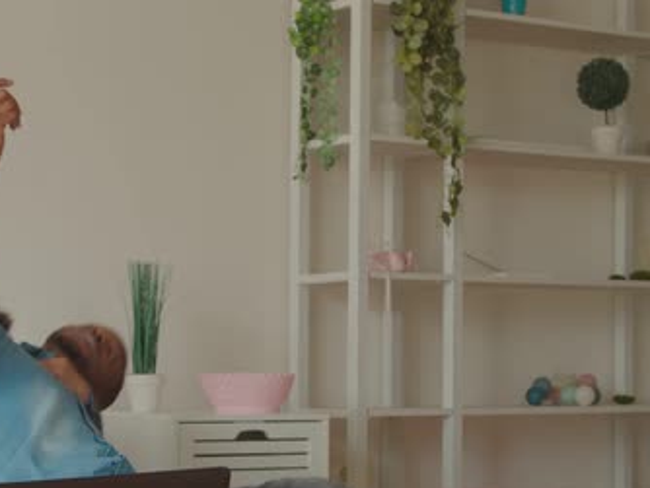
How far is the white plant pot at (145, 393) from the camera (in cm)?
370.1
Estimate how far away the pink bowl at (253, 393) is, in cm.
373.0
